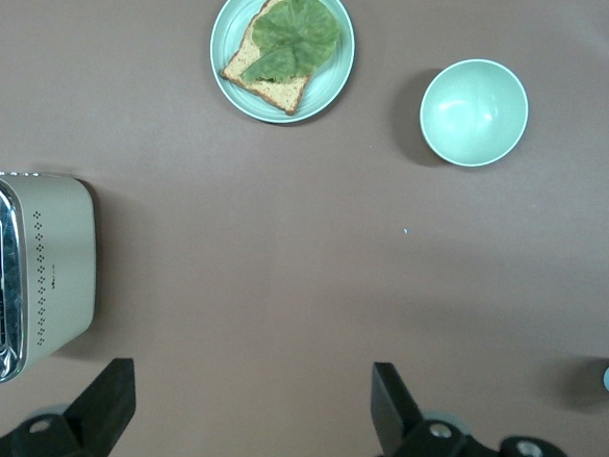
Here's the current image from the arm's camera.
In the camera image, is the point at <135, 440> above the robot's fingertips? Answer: No.
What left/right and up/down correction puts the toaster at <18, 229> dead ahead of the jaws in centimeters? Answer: Move 28.6cm to the left and 3.9cm up.
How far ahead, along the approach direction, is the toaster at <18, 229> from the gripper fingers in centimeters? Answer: Approx. 29.3cm.
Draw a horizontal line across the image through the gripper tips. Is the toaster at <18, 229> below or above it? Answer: In the image, the toaster at <18, 229> is above the gripper tips.
